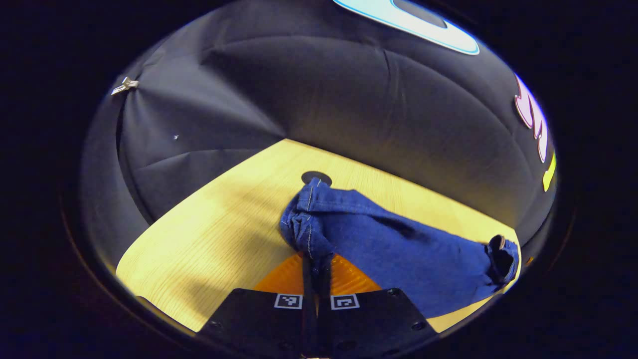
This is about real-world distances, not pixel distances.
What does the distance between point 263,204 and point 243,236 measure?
0.065 m

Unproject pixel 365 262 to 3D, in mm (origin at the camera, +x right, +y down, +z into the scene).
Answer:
(52, 102, 152)

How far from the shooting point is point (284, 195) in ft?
0.794

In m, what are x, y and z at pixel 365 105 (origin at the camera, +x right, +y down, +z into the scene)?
(0.082, -0.152, 0.243)

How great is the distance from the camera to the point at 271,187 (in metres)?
0.251

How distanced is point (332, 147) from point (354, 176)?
99mm

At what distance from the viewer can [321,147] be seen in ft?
1.251

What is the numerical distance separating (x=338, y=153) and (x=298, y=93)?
18.2cm

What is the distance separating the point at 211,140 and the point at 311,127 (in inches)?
10.83

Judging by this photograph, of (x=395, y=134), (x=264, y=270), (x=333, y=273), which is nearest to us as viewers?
(x=333, y=273)

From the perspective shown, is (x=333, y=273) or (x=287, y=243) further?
(x=287, y=243)

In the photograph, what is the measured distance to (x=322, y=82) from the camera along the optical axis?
22.8 cm

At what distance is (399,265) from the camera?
6.08 inches

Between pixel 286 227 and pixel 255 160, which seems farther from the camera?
pixel 255 160

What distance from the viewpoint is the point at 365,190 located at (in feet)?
0.976

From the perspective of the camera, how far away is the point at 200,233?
0.492 ft

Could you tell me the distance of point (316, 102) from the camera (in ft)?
0.886
